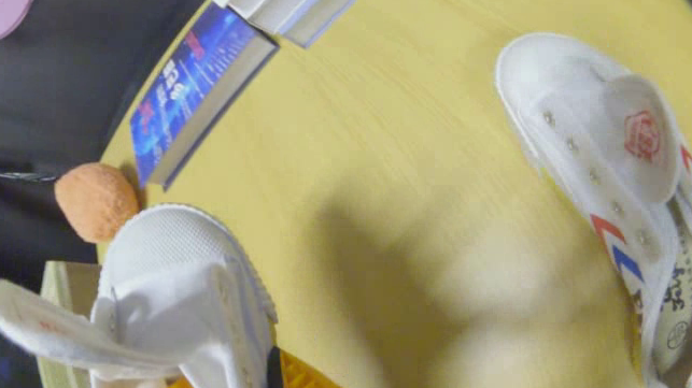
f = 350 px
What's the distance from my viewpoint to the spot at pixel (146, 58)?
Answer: about 65.0 cm
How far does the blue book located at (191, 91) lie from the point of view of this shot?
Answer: about 38.2 cm
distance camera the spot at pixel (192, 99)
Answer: about 37.6 cm
